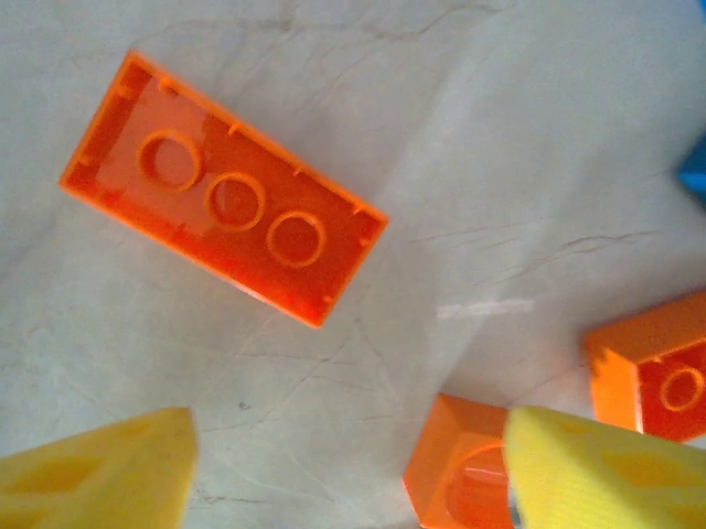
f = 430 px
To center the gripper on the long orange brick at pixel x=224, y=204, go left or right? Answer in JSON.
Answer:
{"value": "left"}
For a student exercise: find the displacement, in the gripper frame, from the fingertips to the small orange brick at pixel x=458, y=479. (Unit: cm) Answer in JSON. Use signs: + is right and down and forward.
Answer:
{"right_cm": 3.0, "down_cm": 3.4, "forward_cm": 1.4}
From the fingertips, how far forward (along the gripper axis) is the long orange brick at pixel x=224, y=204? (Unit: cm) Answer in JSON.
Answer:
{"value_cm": 2.6}
